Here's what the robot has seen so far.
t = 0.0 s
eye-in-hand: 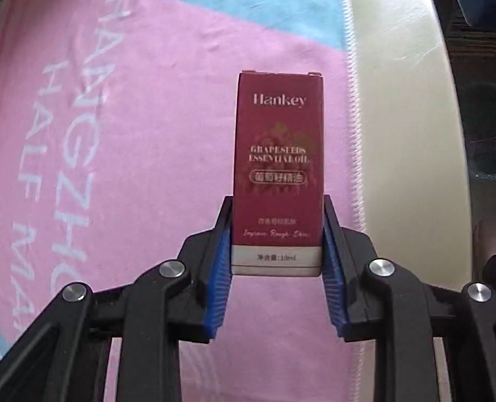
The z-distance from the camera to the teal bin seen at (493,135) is 68.0 centimeters.
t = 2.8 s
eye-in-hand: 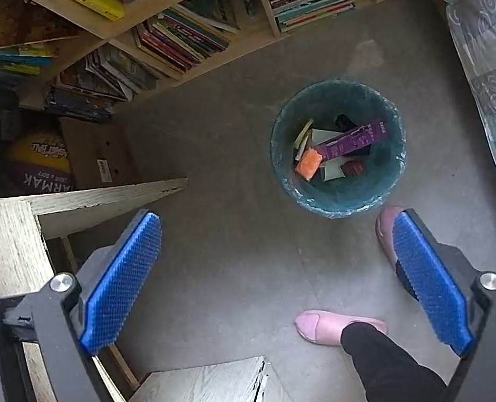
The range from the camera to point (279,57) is 79.7 centimeters.
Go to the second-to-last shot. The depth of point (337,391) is 17.4 centimeters.
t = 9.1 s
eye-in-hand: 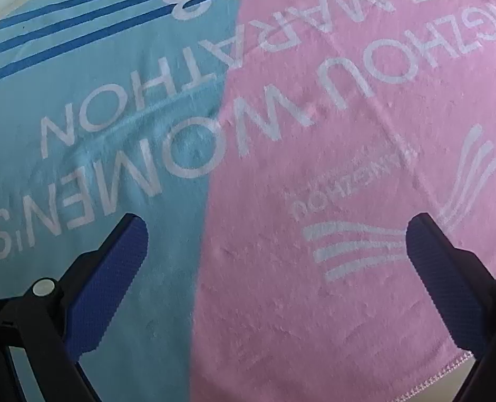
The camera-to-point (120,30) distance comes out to 27.8 centimeters.
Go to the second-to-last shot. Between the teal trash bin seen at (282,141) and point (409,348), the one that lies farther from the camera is point (409,348).
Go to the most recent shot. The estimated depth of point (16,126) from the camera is 26.4 centimeters.
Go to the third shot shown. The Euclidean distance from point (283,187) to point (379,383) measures 14.7 centimeters.
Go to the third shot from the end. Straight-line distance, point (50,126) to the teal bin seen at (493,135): 95.0 centimeters.
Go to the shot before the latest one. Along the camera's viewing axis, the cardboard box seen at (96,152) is 73.1 centimeters out.
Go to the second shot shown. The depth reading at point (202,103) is 85.0 centimeters.
